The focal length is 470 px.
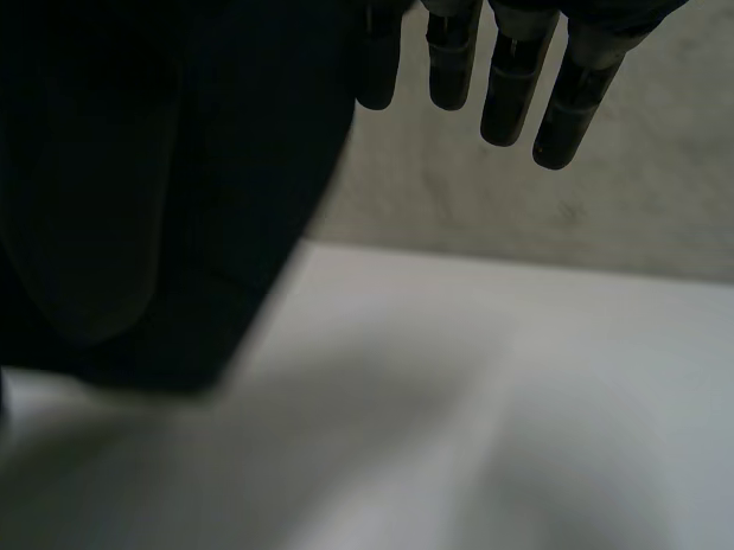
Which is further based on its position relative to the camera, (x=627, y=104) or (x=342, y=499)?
(x=627, y=104)

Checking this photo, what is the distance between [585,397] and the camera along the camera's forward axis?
350 millimetres

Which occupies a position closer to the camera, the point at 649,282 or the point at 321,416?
the point at 321,416

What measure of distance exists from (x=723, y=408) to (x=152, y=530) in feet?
1.241

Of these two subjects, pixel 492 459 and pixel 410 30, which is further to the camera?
pixel 410 30

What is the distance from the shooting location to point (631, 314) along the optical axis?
48.5 centimetres

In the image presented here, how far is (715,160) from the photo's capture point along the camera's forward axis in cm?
51.7

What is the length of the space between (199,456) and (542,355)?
291 millimetres

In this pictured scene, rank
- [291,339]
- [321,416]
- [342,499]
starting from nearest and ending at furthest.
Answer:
[342,499] < [321,416] < [291,339]

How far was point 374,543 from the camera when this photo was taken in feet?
0.790

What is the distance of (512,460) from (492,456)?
1.2 centimetres

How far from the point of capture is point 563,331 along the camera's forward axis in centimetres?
45.7

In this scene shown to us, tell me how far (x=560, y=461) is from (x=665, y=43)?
469mm

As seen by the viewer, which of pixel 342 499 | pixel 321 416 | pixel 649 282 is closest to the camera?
pixel 342 499

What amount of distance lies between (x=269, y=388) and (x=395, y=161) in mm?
425

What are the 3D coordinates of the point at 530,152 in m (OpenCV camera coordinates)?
(0.210, -0.158, 0.602)

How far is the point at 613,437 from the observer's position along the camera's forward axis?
0.307m

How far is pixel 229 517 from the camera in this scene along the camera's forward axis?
0.264m

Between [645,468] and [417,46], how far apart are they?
1.806ft

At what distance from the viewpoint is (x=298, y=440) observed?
31.9 cm

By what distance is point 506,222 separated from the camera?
2.114 feet

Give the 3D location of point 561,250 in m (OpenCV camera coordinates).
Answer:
(0.258, -0.032, 0.624)

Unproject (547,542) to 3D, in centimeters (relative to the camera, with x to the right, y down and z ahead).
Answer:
(9.1, 13.5, 23.7)
